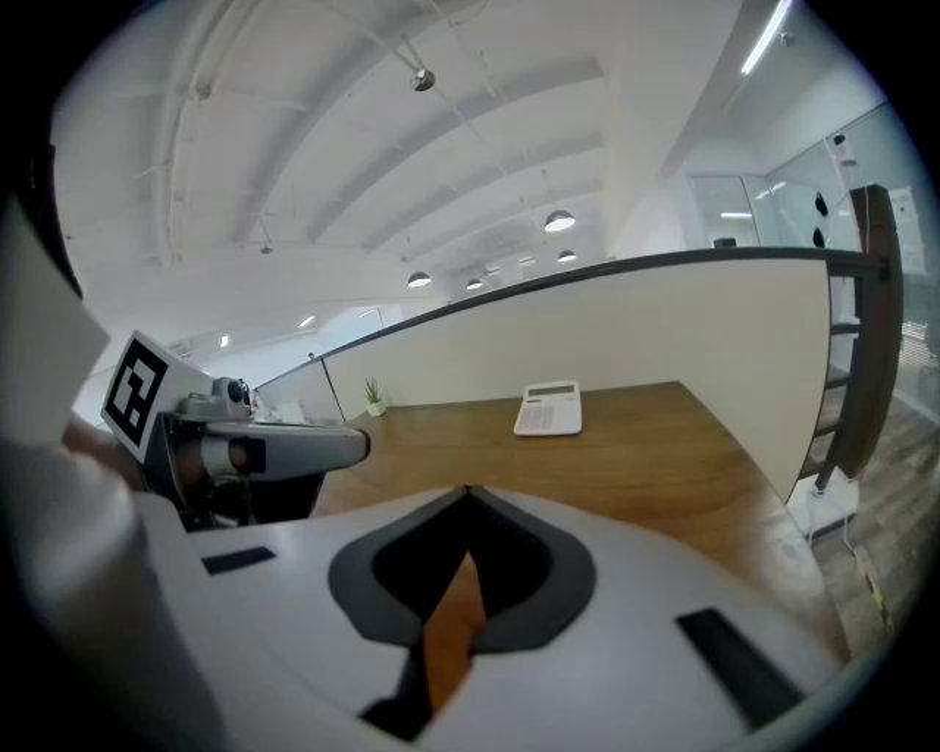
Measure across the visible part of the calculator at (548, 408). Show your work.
Actual size ≈ 11.7 cm
Edges: (521, 410), (581, 407)
Size in the image = √((581 − 521)² + (410 − 407)²) = 60 px
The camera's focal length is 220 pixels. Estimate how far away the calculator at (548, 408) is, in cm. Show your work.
Depth = focal length × actual size / size in the image = 220 × 11.7 / 60 = 42.9 cm
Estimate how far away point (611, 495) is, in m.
0.20
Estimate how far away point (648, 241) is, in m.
2.60
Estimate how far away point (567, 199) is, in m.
3.52
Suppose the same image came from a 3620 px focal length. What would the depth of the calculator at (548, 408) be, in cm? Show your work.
Depth = focal length × actual size / size in the image = 3620 × 11.7 / 60 = 705.9 cm
